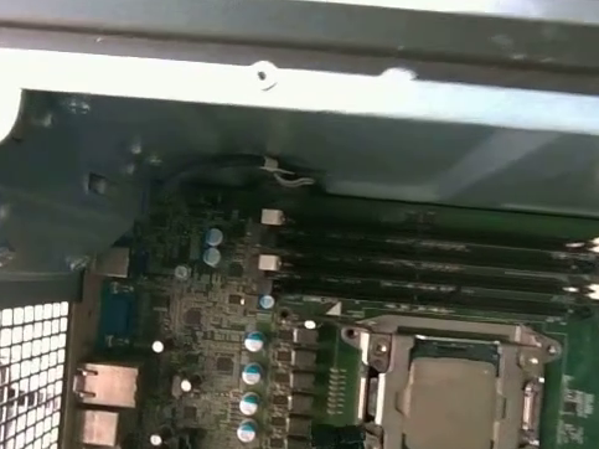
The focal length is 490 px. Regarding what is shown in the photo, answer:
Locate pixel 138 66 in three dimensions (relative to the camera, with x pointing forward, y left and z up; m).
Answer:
(0.086, 0.027, 0.027)

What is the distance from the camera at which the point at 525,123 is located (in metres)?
0.084

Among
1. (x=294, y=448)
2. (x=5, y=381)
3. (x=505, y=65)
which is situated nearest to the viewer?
(x=505, y=65)

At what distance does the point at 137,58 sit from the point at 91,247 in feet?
0.325

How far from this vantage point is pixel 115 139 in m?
0.152

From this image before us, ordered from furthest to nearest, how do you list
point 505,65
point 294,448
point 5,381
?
point 294,448
point 5,381
point 505,65

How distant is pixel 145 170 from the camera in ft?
0.609

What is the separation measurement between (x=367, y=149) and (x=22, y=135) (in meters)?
0.101

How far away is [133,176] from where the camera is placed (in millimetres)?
176

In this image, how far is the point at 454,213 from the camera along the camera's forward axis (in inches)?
9.09

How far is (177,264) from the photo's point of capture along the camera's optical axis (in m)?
0.231

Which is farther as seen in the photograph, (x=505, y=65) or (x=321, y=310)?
(x=321, y=310)

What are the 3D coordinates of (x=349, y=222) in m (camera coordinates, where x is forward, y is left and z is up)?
(0.232, -0.023, 0.001)

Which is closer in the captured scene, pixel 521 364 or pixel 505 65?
pixel 505 65

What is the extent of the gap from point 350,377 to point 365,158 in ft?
0.349

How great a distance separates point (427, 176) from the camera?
0.189m

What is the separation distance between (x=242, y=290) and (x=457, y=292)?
10.0cm

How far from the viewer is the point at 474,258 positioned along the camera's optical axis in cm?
22.8

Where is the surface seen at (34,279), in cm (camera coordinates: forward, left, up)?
(16.5, 8.9, -1.9)

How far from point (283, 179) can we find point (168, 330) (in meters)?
0.090

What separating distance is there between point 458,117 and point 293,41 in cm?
3.1

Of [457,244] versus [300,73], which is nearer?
[300,73]

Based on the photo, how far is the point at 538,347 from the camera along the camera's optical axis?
220 mm
